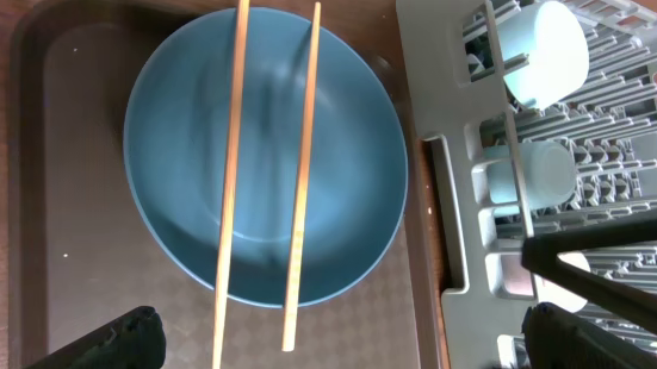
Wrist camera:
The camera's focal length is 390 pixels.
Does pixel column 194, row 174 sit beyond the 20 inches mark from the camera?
no
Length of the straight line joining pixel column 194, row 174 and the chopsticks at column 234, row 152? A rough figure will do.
That's roughly 2 inches.
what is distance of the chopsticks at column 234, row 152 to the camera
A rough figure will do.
I'd estimate 9 inches.
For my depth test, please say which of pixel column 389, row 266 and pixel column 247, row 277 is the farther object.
pixel column 389, row 266
